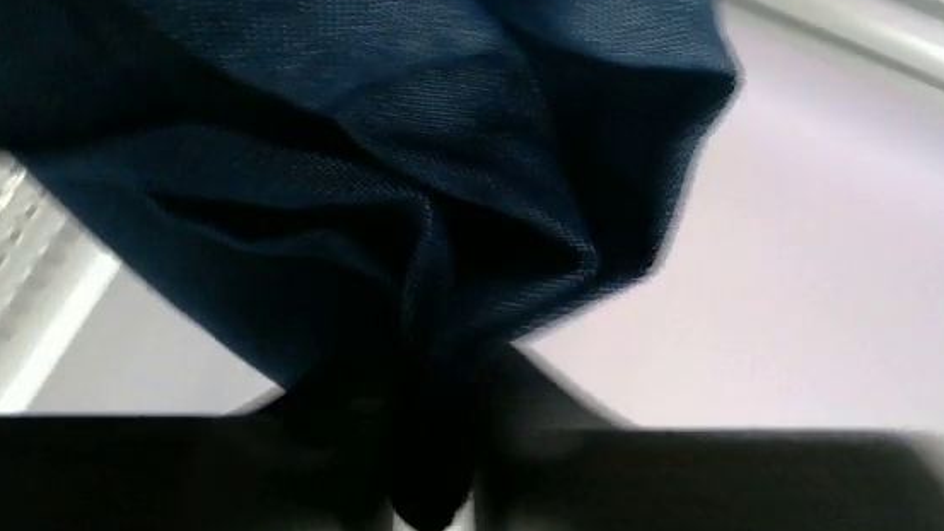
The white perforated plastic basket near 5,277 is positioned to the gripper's left.
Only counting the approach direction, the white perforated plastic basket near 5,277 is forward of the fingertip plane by 2.3in.
